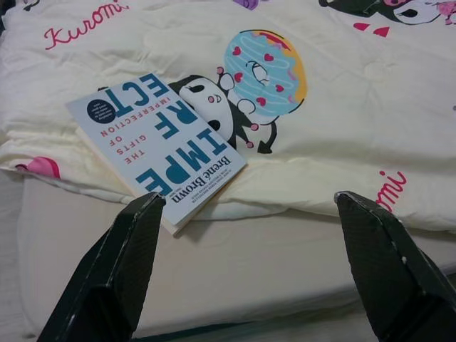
Quick check: the book at pixel x=160, y=149 wider than 0.12 m?
a: Yes
b: No
a
At what distance from the camera does the book at pixel x=160, y=149 appear?
a: 0.520 m
b: 0.364 m
b
